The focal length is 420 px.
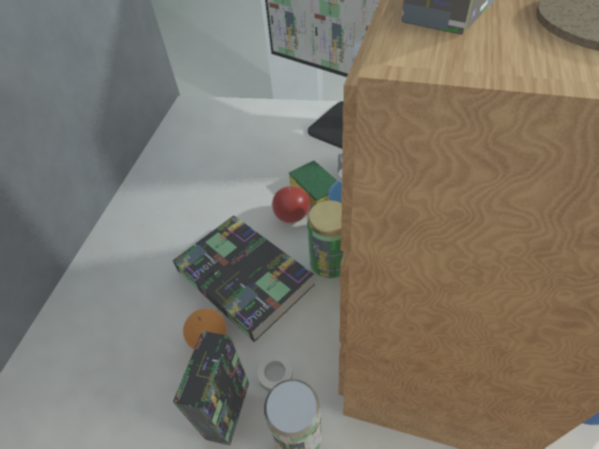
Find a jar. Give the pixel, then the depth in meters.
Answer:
(325, 238), 0.660 meters

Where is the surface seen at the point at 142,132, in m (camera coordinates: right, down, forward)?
(-0.385, -0.226, 1.020)

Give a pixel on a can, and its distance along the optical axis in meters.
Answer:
(294, 415), 0.477 meters

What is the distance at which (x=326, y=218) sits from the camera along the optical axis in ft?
2.181

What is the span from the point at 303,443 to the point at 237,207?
19.87 inches

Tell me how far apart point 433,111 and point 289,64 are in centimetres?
181.5

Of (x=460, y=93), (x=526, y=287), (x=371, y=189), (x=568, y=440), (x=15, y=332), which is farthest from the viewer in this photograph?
(x=15, y=332)

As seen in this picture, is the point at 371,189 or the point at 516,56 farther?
the point at 371,189

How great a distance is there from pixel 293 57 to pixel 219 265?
55.7 cm

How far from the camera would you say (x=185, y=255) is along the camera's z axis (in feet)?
2.482

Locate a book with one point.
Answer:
[244,276]

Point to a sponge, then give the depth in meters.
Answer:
[313,181], 0.861 meters

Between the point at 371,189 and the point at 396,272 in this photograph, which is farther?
the point at 396,272

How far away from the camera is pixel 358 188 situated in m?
0.256

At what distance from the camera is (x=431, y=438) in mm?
552

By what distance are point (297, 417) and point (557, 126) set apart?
1.338 feet

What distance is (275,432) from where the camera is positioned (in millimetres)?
470

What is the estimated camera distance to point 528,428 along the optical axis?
44.3 centimetres

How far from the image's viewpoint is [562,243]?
0.242 metres

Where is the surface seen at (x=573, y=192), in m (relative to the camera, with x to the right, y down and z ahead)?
(0.141, -0.017, 0.214)

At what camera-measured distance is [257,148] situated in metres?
1.006
